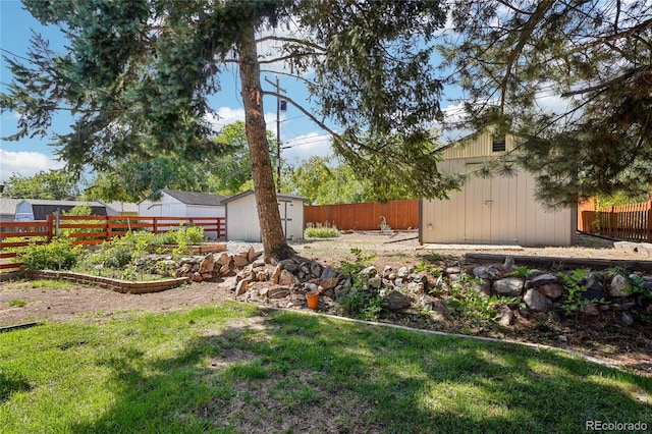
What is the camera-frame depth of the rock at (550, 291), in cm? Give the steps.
Edge pixels: (539, 291), (563, 288)
Real size across the view ≈ 28.4 cm
Apparent size = √((563 − 539)² + (291 − 288)²) = 24 px
Focal length ≈ 330 px
Depth = focal length × real size ÷ apparent size = 330 × 28.4 ÷ 24 = 390.5 cm
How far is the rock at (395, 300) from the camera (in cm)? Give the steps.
Edge pixels: (381, 300), (410, 300)
Real size across the view ≈ 37.1 cm
Apparent size = 410 − 381 = 29 px
Depth = focal length × real size ÷ apparent size = 330 × 37.1 ÷ 29 = 422.2 cm
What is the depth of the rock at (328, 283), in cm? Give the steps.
Edge pixels: (318, 283), (338, 281)
Real size across the view ≈ 29.8 cm
Apparent size = √((338 − 318)² + (283 − 281)²) = 20 px
Depth = focal length × real size ÷ apparent size = 330 × 29.8 ÷ 20 = 491.7 cm
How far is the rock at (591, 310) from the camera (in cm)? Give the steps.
Edge pixels: (580, 310), (599, 310)
Real size across the view ≈ 21.5 cm
Apparent size = 599 − 580 = 19 px
Depth = focal length × real size ÷ apparent size = 330 × 21.5 ÷ 19 = 373.4 cm
